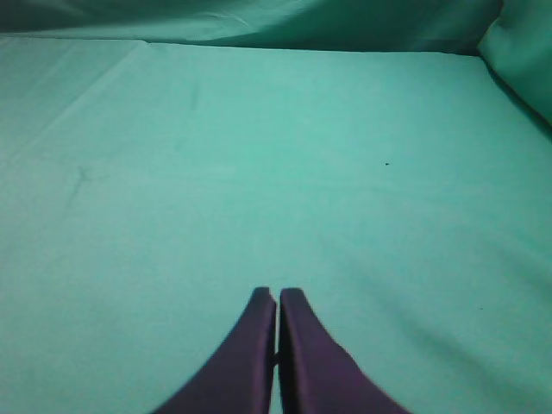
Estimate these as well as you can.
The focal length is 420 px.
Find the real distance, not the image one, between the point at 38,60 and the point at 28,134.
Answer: 249 mm
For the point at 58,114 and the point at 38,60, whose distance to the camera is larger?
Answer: The point at 38,60
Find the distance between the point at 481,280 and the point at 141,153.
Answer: 329 mm
